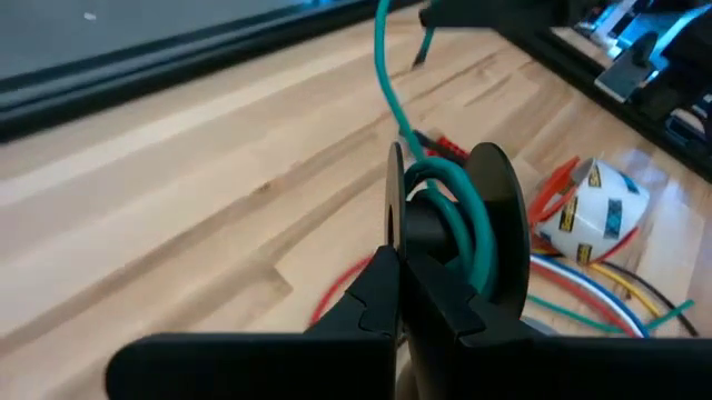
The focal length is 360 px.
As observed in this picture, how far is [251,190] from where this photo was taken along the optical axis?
30.4cm

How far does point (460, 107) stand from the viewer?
17.53 inches

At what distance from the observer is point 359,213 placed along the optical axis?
1.049 feet

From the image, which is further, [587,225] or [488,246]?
[587,225]

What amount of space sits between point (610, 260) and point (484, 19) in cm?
29.6

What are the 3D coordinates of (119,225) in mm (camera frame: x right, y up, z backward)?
(-175, -16, -260)

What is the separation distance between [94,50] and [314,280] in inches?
68.16

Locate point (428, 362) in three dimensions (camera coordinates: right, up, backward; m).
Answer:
(0.014, -0.033, -0.075)

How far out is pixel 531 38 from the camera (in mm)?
575

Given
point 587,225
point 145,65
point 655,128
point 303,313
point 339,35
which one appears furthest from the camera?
point 655,128

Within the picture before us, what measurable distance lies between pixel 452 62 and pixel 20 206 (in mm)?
486

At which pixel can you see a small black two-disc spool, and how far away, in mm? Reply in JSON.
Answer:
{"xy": [506, 228], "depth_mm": 116}

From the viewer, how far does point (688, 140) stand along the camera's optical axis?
1.664 feet

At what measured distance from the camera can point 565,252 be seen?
1.017ft

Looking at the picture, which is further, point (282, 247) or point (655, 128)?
point (655, 128)

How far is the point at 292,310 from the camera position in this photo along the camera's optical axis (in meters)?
0.257

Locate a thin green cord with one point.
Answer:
(392, 95)

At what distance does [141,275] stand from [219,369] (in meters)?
0.253

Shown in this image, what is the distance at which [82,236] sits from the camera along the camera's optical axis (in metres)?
0.249
